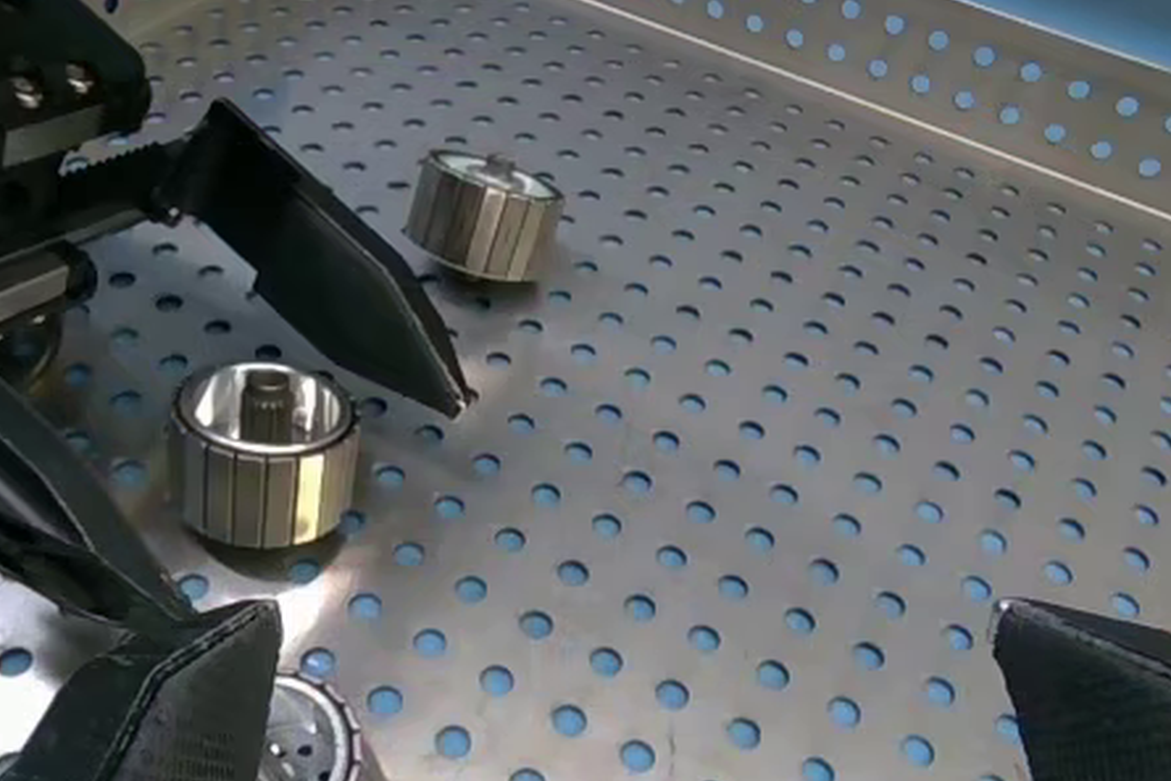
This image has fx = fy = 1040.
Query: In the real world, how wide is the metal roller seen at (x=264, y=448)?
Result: I'd put it at 3.6 centimeters.
